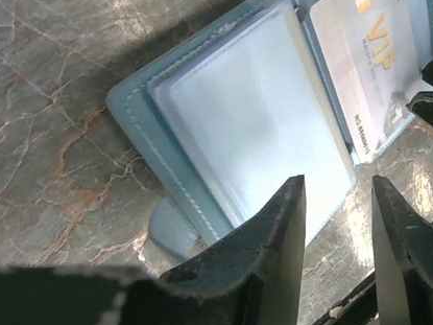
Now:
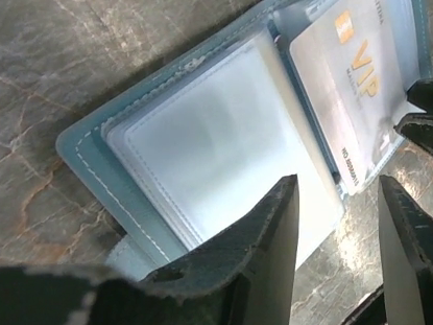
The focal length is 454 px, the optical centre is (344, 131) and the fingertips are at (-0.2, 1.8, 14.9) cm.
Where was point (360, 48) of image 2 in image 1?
[377, 21]
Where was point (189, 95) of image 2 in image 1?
[223, 57]
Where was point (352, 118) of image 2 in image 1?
[365, 88]
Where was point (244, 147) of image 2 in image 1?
[267, 110]
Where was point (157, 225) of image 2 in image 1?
[195, 184]
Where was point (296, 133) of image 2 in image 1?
[315, 99]
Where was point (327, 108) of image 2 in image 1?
[343, 75]
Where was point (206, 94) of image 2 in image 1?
[237, 56]
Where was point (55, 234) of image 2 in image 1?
[88, 181]
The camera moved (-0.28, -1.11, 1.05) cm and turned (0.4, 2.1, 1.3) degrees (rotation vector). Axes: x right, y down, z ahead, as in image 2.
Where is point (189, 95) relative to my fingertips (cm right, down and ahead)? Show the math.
Match in image 1: (223, 57)
Lens distortion: small
Corrected for the turn = (223, 57) rotated by (-0.4, -2.1, -1.3) degrees = (204, 62)
Parallax in y = 62 - 95 = -33 px
Pixels from centre = 62 - 131 = -69 px
Depth = (focal length × move down - pixels from centre × move ahead) / parallax = (454 × (-1.11) - (-69) × 1.05) / (-33) = (-503.94 - (-72.45)) / (-33) = -431.49 / (-33) = 13.1 cm
Right of the camera = (x - centre x) × depth / focal length = (189 - 344) × 13.1 / 454 = -4.5 cm
Down from the camera = (y - centre y) × depth / focal length = (95 - 131) × 13.1 / 454 = -1.0 cm
From the fingertips = (right, down, depth) - fingertips = (-4.5, -1.0, 13.1) - (-0.2, 1.8, 14.9) = (-4.3, -2.8, -1.8) cm
Between the fingers? no
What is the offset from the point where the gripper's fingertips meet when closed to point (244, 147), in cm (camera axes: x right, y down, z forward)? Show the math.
Match in image 1: (267, 110)
Lens distortion: small
Corrected for the turn = (267, 110) rotated by (-0.4, -2.1, -1.3) degrees = (249, 115)
Parallax in y = 115 - 147 = -32 px
Pixels from centre = 115 - 131 = -16 px
Depth = (focal length × move down - pixels from centre × move ahead) / parallax = (454 × (-1.11) - (-16) × 1.05) / (-32) = (-503.94 - (-16.8)) / (-32) = -487.14 / (-32) = 15.2 cm
Right of the camera = (x - centre x) × depth / focal length = (244 - 344) × 15.2 / 454 = -3.3 cm
Down from the camera = (y - centre y) × depth / focal length = (147 - 131) × 15.2 / 454 = 0.5 cm
From the fingertips = (right, down, depth) - fingertips = (-3.3, 0.5, 15.2) - (-0.2, 1.8, 14.9) = (-3.1, -1.3, 0.3) cm
Between the fingers? maybe
